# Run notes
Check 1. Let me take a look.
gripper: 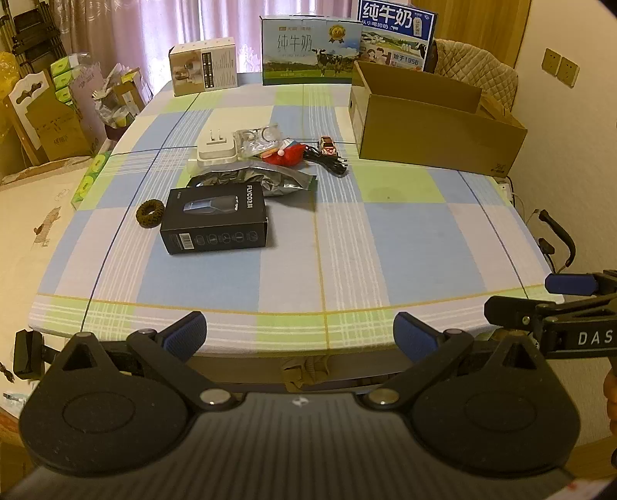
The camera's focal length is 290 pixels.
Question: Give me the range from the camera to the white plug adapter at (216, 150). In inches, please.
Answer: 15.4

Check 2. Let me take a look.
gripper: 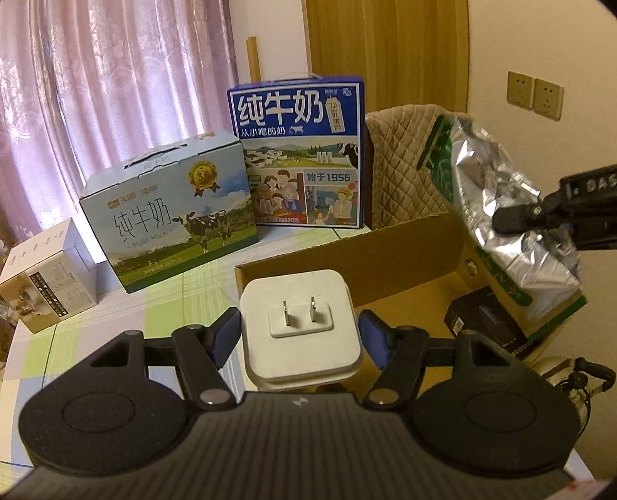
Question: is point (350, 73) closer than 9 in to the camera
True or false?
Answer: false

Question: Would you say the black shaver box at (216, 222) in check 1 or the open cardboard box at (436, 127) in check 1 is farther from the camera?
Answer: open cardboard box

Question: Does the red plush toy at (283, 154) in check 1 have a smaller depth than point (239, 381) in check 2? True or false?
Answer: false

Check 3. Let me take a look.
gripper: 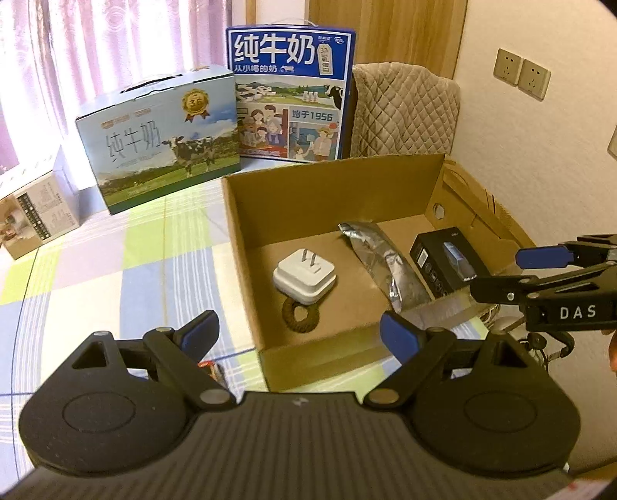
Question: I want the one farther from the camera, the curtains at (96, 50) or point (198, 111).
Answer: curtains at (96, 50)

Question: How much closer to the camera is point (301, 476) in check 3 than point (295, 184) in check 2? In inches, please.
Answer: 18.5

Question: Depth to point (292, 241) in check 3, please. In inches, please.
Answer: 16.5

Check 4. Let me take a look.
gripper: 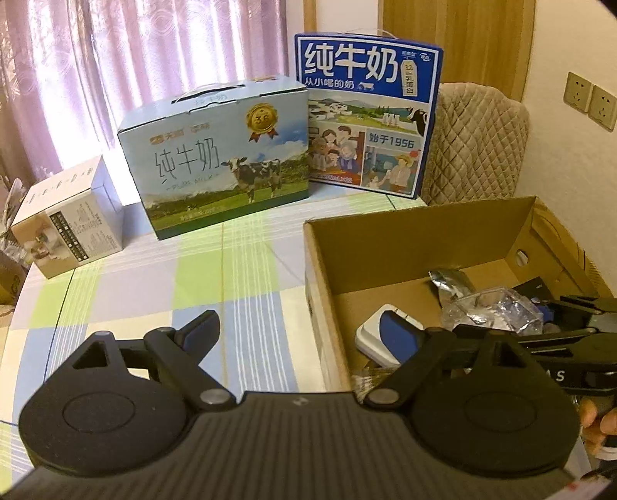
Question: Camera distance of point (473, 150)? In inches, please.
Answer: 22.0

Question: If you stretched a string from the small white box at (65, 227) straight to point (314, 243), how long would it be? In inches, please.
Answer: 15.4

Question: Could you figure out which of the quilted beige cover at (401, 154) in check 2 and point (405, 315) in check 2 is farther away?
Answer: quilted beige cover at (401, 154) in check 2

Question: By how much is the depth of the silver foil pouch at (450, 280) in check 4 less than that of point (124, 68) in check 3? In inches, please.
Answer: 24.4

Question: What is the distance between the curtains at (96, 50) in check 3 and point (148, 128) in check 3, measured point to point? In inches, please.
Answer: 39.8

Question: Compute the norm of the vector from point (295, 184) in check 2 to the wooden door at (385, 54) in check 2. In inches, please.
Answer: 14.5

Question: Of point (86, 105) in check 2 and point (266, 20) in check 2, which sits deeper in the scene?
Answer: point (86, 105) in check 2

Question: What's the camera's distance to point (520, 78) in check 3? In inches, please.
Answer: 19.0

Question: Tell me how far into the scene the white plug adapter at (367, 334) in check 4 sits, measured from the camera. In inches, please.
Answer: 10.8

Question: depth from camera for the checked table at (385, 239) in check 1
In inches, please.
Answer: 14.6

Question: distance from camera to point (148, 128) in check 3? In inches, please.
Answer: 15.1

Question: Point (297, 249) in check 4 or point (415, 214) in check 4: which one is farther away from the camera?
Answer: point (297, 249) in check 4

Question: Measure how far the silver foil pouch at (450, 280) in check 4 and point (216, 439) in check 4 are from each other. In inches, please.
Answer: 12.7

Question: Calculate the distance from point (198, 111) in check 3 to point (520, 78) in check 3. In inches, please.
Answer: 30.2

